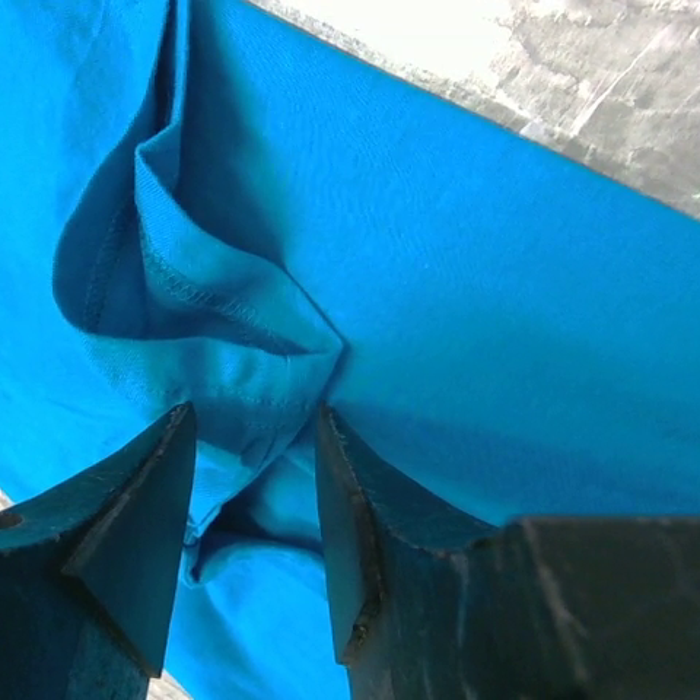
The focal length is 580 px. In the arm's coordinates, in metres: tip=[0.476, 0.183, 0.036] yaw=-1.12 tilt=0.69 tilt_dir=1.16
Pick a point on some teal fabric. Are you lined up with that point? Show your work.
Teal fabric: pixel (89, 215)
Going straight down, the gripper lands at: (253, 418)
Error right in the image ≈ -0.035 m
Error up in the image ≈ 0.052 m
Image right, in the arm's axes = (cos(yaw), sin(yaw)) = (cos(-1.12), sin(-1.12)) = (0.436, -0.900)
Image up, in the arm's axes = (-sin(yaw), cos(yaw)) = (0.900, 0.436)
Move = error right × image right + error up × image up = -0.035 × (0.436, -0.900) + 0.052 × (0.900, 0.436) = (0.032, 0.054) m
New position = tip + move = (0.476, 0.183) + (0.032, 0.054) = (0.508, 0.237) m
Distance to move = √(0.032² + 0.054²) = 0.063 m
Lined up (within 0.02 m)? 0.063 ≥ 0.02, so no
